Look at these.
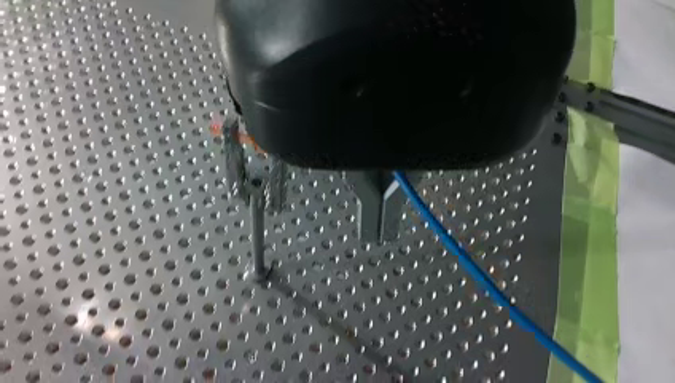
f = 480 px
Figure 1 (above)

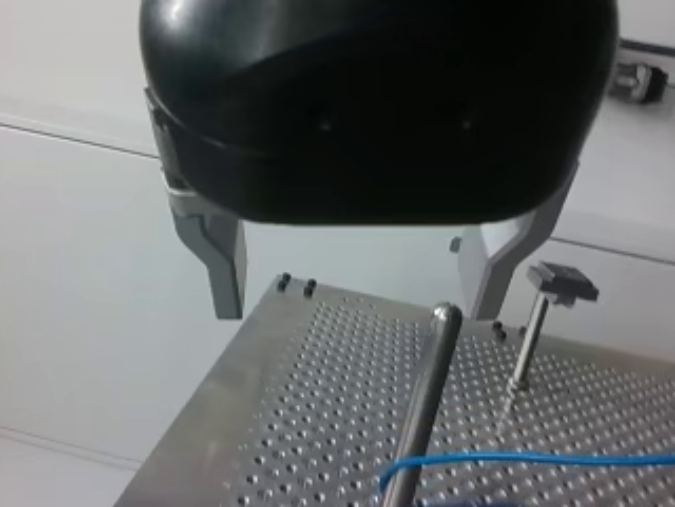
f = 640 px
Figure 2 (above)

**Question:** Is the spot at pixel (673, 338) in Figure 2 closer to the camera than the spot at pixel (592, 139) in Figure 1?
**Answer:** No.

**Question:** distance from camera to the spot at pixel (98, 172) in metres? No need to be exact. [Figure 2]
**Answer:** 1.22

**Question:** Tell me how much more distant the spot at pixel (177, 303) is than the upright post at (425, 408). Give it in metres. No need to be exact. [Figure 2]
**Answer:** 1.04

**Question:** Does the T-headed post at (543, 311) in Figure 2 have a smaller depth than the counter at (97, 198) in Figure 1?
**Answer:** No.

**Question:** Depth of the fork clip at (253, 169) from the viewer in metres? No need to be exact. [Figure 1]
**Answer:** 0.27

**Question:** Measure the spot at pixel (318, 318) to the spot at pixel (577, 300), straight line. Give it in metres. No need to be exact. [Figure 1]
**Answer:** 0.21

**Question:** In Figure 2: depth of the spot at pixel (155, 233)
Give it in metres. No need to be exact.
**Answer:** 1.24

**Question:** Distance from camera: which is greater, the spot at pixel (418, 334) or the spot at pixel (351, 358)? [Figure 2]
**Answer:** spot at pixel (418, 334)

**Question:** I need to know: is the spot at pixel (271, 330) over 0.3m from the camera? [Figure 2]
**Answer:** Yes.

